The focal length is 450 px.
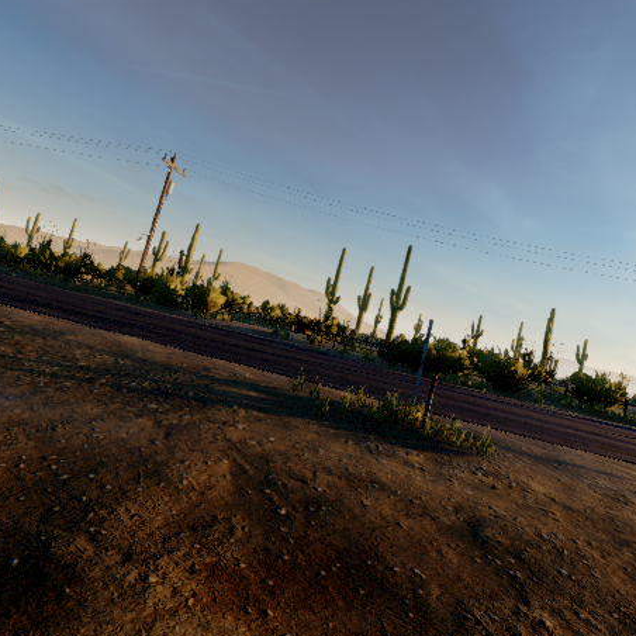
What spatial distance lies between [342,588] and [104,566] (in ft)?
4.43

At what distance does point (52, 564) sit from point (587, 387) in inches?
940

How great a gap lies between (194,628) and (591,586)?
3.03 m

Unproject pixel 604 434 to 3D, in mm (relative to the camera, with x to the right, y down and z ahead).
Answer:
(7985, 3185, 12253)

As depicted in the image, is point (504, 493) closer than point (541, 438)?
Yes

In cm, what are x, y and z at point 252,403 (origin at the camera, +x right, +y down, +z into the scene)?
(-91, 121, 683)

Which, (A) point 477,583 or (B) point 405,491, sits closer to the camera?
(A) point 477,583

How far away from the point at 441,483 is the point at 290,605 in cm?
301

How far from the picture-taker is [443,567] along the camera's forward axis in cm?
338

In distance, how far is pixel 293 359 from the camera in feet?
42.9

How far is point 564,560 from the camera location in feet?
12.7

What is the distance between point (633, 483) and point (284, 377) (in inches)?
251

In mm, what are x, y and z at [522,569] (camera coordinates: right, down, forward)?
(1625, 1950, 3626)

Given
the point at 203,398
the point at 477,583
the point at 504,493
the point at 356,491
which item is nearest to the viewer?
the point at 477,583

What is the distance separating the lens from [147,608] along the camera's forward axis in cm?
237

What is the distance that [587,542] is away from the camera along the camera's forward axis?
14.3 ft

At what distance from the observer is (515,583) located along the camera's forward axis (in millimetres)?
3402

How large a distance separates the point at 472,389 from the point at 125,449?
1592 centimetres

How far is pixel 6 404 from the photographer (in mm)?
4700

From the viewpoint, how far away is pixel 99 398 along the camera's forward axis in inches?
218

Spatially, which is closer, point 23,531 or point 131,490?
point 23,531

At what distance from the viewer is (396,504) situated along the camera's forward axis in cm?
429

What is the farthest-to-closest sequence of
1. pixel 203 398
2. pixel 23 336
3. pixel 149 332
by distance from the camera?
pixel 149 332
pixel 23 336
pixel 203 398
